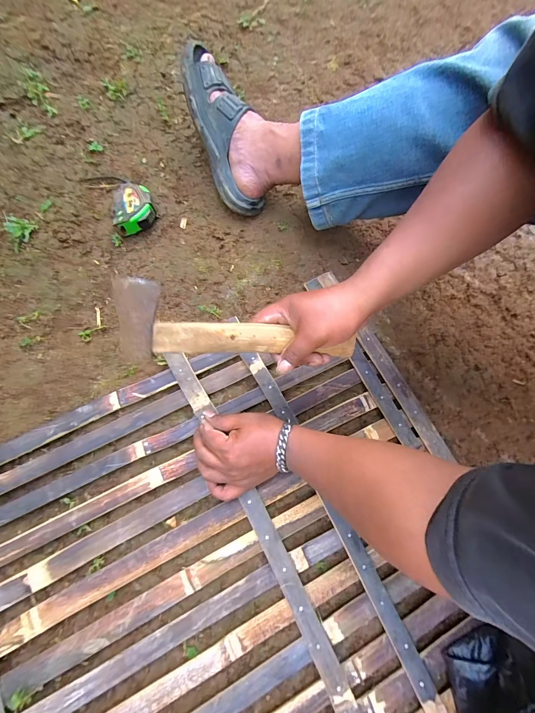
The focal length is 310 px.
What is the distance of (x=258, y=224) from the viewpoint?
1.893 ft

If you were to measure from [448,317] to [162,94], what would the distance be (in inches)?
28.57

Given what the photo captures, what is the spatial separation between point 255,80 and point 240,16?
230 millimetres

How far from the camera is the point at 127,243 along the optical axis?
21.67 inches

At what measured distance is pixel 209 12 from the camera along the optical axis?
0.752 metres

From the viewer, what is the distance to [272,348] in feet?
1.214

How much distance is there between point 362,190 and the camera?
442 mm

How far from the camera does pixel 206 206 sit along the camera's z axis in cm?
58.8

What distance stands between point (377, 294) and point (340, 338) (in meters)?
0.060

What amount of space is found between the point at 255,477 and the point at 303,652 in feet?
0.717

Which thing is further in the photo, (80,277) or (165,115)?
(165,115)

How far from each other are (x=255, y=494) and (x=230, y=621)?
0.154 meters

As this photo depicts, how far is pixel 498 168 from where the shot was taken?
26.1 centimetres

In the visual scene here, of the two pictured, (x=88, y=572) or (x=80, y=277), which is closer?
(x=88, y=572)

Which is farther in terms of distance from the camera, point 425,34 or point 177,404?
point 425,34

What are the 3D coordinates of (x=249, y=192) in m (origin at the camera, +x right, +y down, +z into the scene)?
(-0.032, -0.285, 0.544)

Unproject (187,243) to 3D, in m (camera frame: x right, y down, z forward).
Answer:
(-0.143, -0.203, 0.562)

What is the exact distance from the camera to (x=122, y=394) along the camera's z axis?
1.503 feet

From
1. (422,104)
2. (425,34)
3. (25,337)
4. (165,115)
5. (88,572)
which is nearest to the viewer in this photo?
(422,104)

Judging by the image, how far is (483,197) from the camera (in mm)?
277

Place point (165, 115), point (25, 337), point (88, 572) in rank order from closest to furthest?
1. point (88, 572)
2. point (25, 337)
3. point (165, 115)

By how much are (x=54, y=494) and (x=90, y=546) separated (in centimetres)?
8.3

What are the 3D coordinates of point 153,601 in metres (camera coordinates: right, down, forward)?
(-0.143, 0.306, 0.392)
